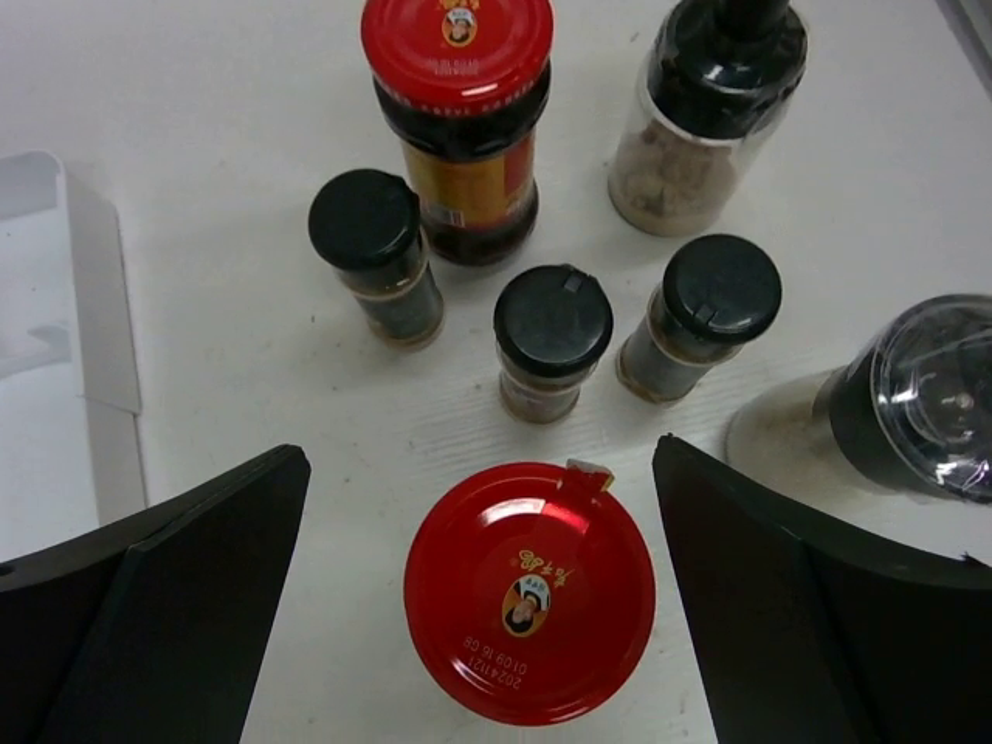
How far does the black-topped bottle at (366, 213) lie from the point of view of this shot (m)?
Around 0.22 metres

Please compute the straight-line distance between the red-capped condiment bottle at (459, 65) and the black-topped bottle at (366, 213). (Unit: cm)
Around 6 centimetres

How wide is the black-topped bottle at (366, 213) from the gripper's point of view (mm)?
Around 35 millimetres

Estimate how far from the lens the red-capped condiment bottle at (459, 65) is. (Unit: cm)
Around 20 centimetres

